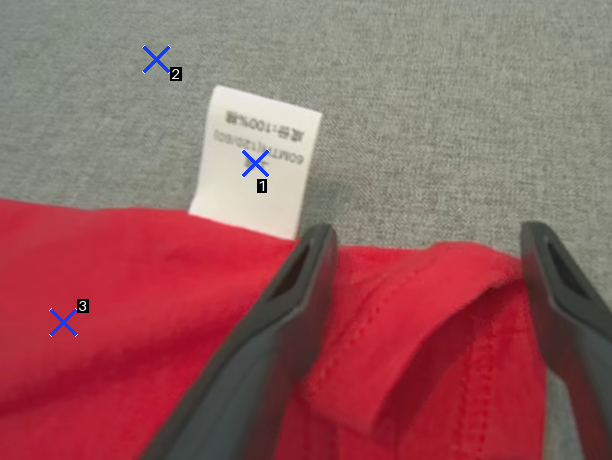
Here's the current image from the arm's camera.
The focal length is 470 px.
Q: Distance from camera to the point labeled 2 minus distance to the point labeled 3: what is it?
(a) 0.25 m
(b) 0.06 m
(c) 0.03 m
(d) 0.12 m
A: (b) 0.06 m
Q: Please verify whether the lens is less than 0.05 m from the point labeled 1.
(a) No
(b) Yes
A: (a) No
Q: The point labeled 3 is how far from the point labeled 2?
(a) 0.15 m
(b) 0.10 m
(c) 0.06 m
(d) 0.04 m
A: (b) 0.10 m
